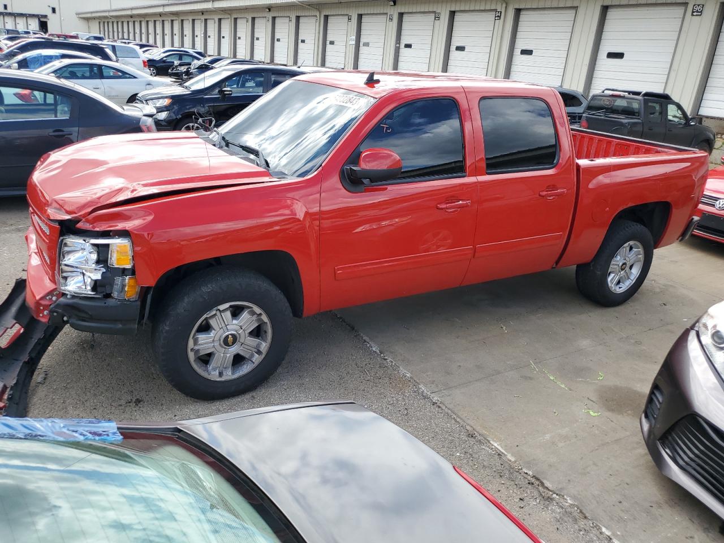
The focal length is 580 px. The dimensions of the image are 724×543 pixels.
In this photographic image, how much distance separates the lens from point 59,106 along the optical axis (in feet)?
22.4

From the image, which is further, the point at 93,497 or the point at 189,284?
the point at 189,284

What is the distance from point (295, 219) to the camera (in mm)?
3438

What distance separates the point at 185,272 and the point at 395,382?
1.57 metres

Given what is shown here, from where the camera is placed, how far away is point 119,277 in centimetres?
306

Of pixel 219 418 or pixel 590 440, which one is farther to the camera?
pixel 590 440

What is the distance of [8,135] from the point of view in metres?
6.42

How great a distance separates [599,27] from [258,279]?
694 inches

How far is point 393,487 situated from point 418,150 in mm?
2668

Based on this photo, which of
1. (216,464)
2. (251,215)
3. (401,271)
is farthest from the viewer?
(401,271)

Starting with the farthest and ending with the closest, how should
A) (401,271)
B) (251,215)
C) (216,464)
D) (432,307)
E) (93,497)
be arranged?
1. (432,307)
2. (401,271)
3. (251,215)
4. (216,464)
5. (93,497)

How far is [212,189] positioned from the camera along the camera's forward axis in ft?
10.7

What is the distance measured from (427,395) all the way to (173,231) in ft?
6.35

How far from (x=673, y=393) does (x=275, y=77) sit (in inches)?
423

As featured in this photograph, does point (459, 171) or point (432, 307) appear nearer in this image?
point (459, 171)

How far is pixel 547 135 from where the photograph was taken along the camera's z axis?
452 cm

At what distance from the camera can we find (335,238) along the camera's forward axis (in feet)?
11.9

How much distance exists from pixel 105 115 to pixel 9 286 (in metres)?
2.99

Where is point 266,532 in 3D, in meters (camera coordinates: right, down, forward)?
(-0.23, 0.64, 1.41)

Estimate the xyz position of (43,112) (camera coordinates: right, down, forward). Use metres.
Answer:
(-3.71, -1.85, 6.73)

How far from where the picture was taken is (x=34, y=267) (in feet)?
11.5

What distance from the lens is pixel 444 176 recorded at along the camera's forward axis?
4.02 metres

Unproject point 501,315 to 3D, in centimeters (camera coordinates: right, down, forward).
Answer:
(124, 39, 512)
